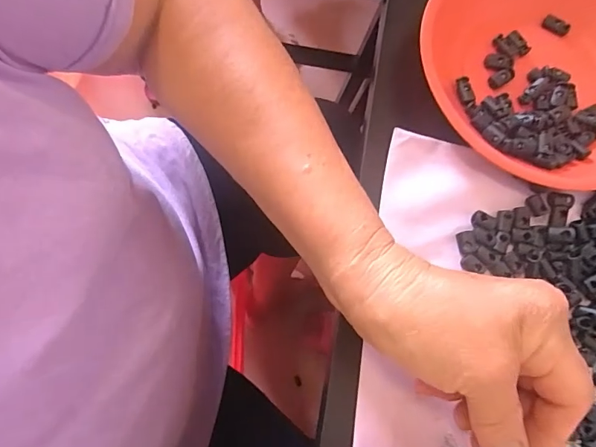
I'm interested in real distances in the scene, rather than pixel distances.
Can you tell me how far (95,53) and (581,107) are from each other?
35.1 centimetres

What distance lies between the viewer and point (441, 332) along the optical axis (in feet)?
0.61

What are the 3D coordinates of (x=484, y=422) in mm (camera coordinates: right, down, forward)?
(85, 91, 197)

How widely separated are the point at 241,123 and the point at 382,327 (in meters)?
0.13

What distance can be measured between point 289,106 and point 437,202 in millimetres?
129

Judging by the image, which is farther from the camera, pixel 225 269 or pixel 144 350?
pixel 225 269

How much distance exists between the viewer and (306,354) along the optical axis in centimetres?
98.1

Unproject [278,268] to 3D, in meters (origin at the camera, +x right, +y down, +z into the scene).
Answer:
(-0.042, 0.098, 0.917)

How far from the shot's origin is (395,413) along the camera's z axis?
25.9 cm

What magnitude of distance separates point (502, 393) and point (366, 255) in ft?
0.27

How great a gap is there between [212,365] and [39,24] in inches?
12.59

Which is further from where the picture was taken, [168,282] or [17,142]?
[168,282]

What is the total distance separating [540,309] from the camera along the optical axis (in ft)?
0.61

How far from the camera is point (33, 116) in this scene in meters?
0.19

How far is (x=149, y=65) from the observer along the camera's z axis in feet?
0.85

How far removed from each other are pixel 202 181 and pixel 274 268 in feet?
1.52

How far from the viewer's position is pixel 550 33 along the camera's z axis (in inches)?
14.49

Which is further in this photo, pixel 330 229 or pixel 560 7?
pixel 560 7

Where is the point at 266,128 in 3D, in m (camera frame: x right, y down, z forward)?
(-0.018, -0.052, 0.234)

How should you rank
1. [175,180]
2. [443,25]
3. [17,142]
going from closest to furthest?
1. [17,142]
2. [443,25]
3. [175,180]

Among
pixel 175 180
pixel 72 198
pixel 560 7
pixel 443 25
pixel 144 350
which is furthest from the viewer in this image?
pixel 175 180

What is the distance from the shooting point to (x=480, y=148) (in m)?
0.30

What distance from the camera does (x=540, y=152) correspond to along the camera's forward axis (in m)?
0.30
